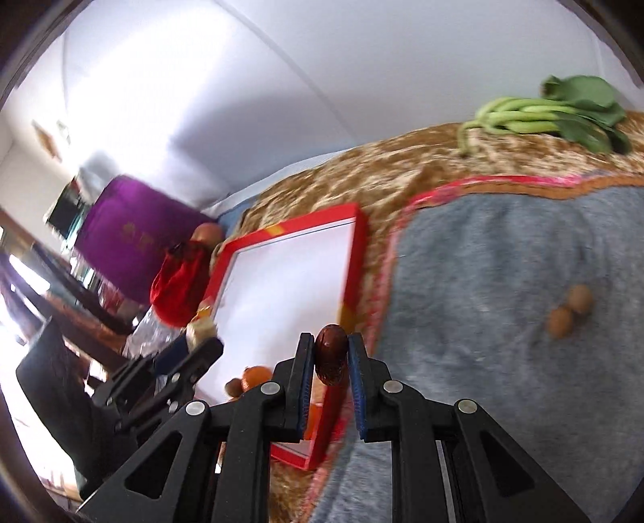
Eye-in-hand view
Going straight from the dark red date at pixel (331, 355) to the grey mat at pixel (503, 362) covers 0.126 meters.
The range from the camera to the dark red date at pixel (331, 355) is 0.113 meters.
In camera coordinates, the grey mat at pixel (503, 362) has a depth of 0.135 meters.
In camera coordinates, pixel (269, 213) has a depth of 0.401 meters.
Of pixel (532, 199) and pixel (298, 202), the one with the larger depth is pixel (298, 202).
The direct distance between pixel (532, 199) and pixel (204, 177) works out to 0.708 meters.
Of pixel (229, 128) and pixel (331, 489), the more remote from the camera is pixel (229, 128).
